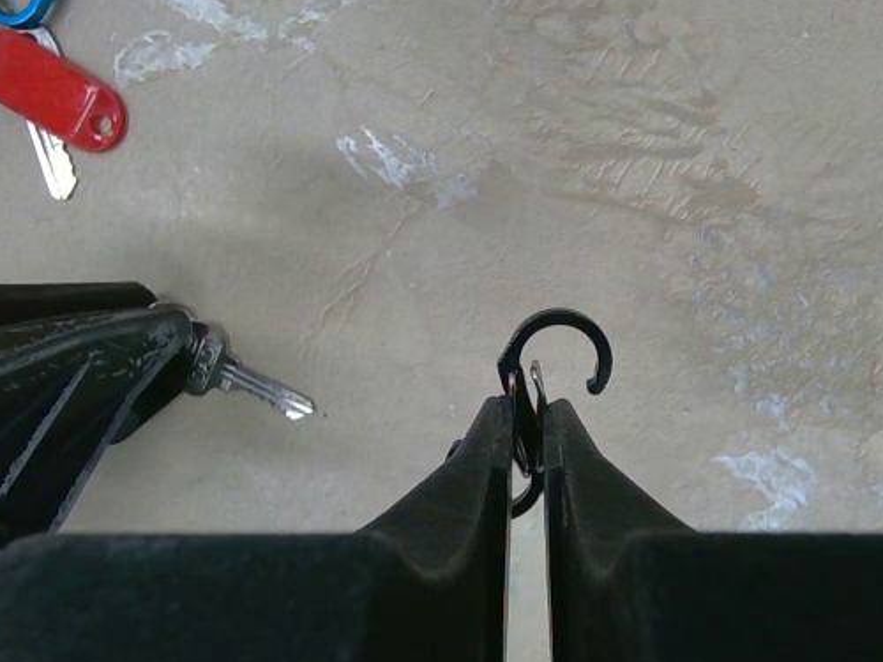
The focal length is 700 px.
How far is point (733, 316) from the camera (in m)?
0.21
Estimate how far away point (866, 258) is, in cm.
21.0
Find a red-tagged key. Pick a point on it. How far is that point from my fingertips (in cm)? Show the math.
Where the fingertips would meet: pixel (529, 414), depth: about 15.0 cm
Red-tagged key: pixel (25, 76), depth: about 21.0 cm
Forward = object depth - fingertip depth = 21.0 - 15.0 = 6.0 cm
Right of the fingertips: about -15.5 cm
Down from the fingertips: about -9.7 cm
Distance = sqrt(forward^2 + right^2 + down^2) = sqrt(6.0^2 + (-15.5)^2 + (-9.7)^2) = 19.2 cm
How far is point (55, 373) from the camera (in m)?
0.17
